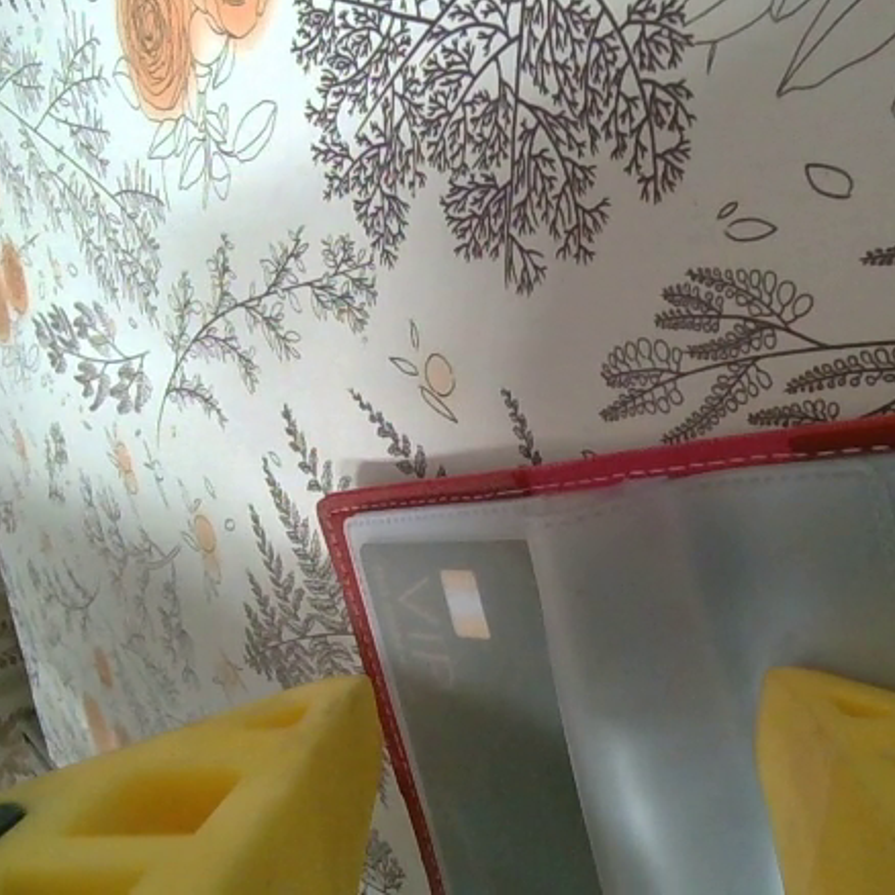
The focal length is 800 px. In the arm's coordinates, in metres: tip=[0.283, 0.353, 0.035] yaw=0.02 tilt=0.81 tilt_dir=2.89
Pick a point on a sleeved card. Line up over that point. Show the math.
Sleeved card: at (485, 732)
Going straight down, the gripper lands at: (632, 670)
Error right in the picture: about -0.029 m
Error up in the picture: about -0.024 m
Picture right, in the arm's axes = (cos(yaw), sin(yaw)) = (cos(0.02), sin(0.02)) = (1.000, 0.020)
Picture up, in the arm's axes = (-sin(yaw), cos(yaw)) = (-0.020, 1.000)
Move = error right * picture right + error up * picture up = -0.029 * (1.000, 0.020) + (-0.024) * (-0.020, 1.000) = (-0.029, -0.025) m
Target = tip + move = (0.283, 0.353) + (-0.029, -0.025) = (0.254, 0.328) m
Distance to move = sqrt((-0.029)^2 + (-0.025)^2) = 0.038 m
Already lined up (within 0.02 m)? 0.038 >= 0.02, so no
